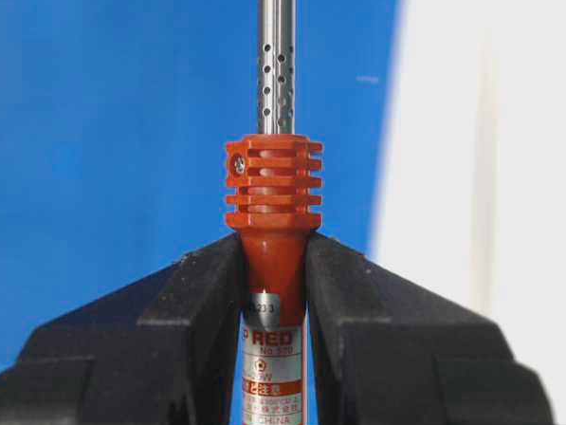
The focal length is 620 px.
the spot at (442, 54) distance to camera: 31 cm.
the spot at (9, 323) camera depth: 31 cm.
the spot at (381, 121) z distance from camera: 31 cm.
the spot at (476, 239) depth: 31 cm.
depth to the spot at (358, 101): 30 cm.
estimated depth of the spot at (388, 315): 9 cm.
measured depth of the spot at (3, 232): 30 cm.
